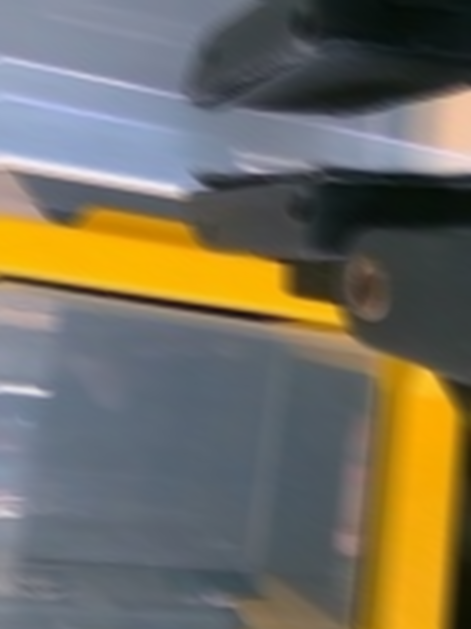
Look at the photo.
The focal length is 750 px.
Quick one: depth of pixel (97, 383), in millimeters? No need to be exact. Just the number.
169
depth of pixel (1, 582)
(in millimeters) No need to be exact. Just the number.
163
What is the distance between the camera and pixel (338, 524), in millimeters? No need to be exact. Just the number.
185
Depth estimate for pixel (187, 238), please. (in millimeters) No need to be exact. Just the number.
169
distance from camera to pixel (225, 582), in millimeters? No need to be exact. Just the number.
178
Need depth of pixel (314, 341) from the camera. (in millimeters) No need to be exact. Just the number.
184
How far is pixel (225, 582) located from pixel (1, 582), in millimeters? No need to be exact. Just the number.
49
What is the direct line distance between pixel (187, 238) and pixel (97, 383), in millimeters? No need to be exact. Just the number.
38
